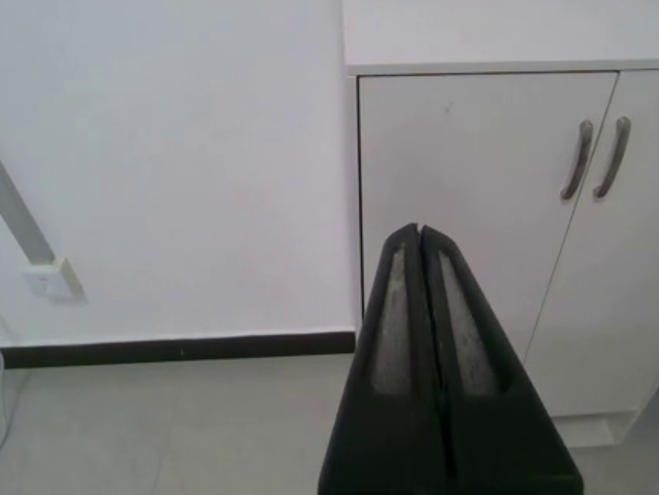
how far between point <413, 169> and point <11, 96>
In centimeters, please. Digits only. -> 55
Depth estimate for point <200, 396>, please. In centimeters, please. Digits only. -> 98
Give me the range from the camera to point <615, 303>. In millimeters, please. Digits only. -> 586
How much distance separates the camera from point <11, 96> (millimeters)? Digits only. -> 692
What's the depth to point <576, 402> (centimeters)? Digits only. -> 74
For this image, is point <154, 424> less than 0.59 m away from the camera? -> no
